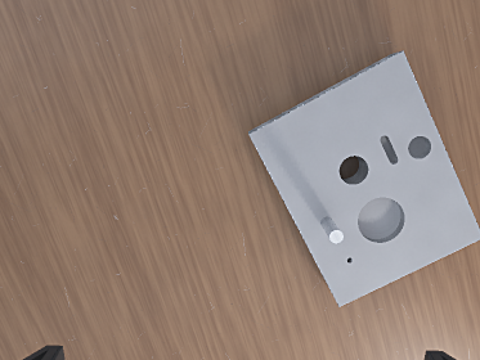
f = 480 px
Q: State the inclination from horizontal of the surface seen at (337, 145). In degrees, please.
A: 0 deg.
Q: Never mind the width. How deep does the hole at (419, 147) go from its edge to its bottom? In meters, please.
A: 0.010 meters.
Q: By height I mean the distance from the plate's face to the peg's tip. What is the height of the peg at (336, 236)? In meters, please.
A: 0.037 meters.
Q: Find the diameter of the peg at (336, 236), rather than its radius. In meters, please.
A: 0.009 meters.
